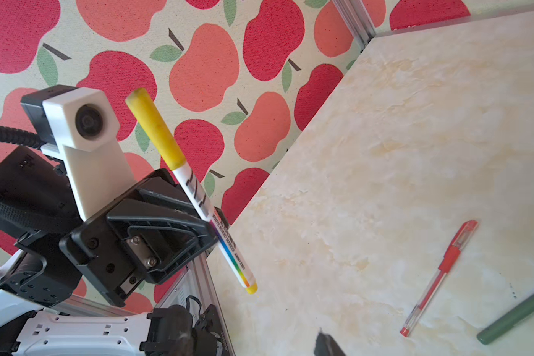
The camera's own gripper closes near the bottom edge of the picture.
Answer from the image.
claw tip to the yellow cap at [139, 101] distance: 11 cm
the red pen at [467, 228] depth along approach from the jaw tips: 20 cm
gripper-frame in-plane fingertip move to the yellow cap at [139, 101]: Left 5 cm / up 8 cm
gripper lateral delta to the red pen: Right 26 cm
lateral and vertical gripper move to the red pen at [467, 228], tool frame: Right 26 cm / down 7 cm
